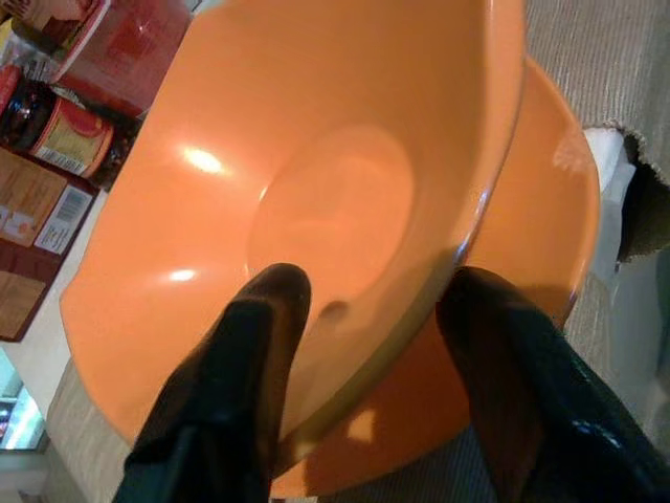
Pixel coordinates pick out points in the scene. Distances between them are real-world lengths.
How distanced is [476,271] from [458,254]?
0.03 meters

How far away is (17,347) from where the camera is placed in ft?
1.35

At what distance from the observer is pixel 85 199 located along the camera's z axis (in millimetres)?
414

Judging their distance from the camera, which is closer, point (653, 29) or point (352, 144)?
point (653, 29)

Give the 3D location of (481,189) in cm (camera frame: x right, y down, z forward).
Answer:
(2.5, -1.1, 7.6)

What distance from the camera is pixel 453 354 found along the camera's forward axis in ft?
0.33

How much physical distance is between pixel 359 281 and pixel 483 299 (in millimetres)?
77

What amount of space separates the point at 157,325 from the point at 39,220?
0.29 metres

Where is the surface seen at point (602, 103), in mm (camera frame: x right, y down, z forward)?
(85, -48, 136)

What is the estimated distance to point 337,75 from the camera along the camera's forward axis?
0.18 metres

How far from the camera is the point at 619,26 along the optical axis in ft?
0.47

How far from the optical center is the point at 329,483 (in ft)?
0.42

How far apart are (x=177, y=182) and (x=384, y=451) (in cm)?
15.9

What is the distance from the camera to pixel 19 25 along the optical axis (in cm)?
36.0

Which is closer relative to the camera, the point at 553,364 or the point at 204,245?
the point at 553,364

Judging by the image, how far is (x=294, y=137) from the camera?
20.3cm

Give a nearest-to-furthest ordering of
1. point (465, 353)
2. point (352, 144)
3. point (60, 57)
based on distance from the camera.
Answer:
point (465, 353) → point (352, 144) → point (60, 57)
